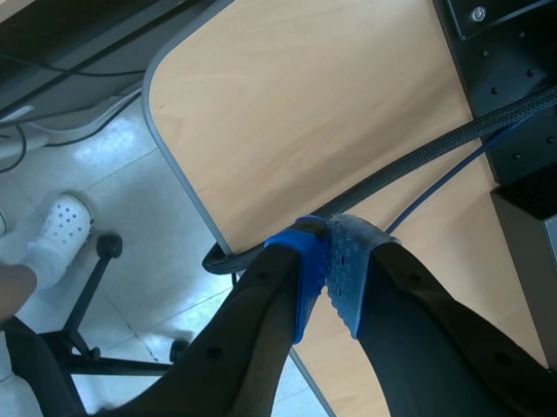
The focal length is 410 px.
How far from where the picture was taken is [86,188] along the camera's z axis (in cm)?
104.8

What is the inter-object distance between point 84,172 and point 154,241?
9.77 inches

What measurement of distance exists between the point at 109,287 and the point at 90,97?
0.561m

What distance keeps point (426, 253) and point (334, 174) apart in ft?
0.383

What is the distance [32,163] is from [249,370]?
1.149m

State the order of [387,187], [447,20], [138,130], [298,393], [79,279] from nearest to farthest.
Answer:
[447,20] → [387,187] → [138,130] → [79,279] → [298,393]

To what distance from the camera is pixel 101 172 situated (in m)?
1.034

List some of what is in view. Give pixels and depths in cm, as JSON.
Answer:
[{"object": "wooden desk", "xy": [307, 108], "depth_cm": 32.9}]

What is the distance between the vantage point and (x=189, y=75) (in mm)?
319

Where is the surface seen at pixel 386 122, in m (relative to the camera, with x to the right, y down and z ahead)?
(0.090, -0.071, 0.333)

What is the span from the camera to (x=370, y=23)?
1.013 feet

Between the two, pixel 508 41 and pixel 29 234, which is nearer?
pixel 508 41

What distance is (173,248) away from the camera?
109.9 cm

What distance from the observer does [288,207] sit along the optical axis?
355 mm

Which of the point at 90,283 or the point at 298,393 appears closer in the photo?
the point at 90,283

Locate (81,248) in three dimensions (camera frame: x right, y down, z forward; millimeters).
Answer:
(-532, 108, 1101)

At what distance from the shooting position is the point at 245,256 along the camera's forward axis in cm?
35.0

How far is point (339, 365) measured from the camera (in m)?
0.410
